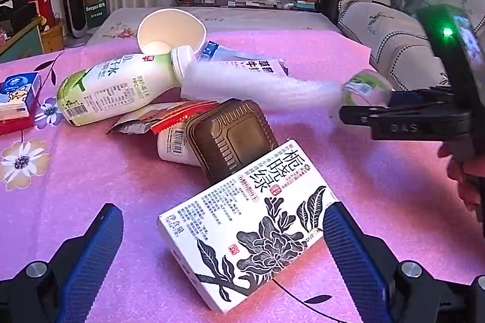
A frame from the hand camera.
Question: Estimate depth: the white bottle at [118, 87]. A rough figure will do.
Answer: ~27 cm

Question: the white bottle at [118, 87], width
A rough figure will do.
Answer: ~5 cm

